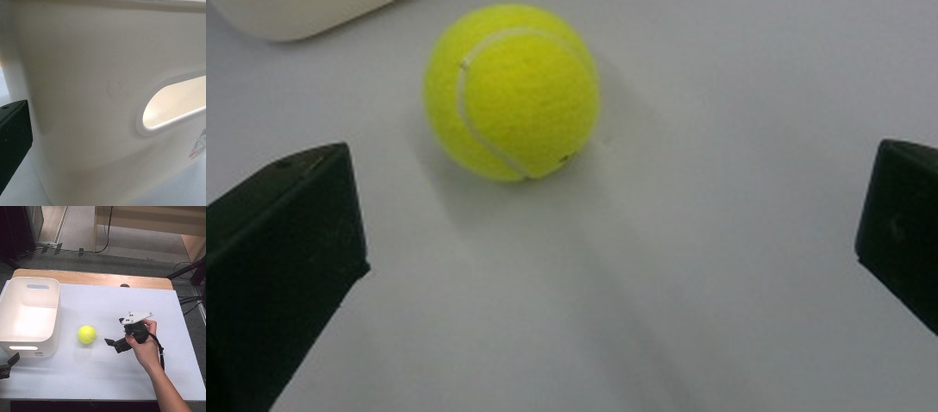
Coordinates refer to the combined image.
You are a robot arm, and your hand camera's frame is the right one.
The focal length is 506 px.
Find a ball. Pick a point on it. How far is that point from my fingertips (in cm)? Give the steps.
Where the fingertips would meet: at (613, 198), depth ≈ 11.2 cm
Ball: at (512, 91), depth ≈ 16.5 cm
Ahead = object depth - fingertip depth = 16.5 - 11.2 = 5.3 cm
Right of the fingertips ≈ -2.9 cm
Down from the fingertips ≈ -3.2 cm
Total distance = √(ahead² + right² + down²) = √(5.3² + (-2.9)² + (-3.2)²) = 6.8 cm
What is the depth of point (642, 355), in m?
0.18
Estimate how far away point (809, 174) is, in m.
0.21
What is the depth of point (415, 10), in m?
0.27
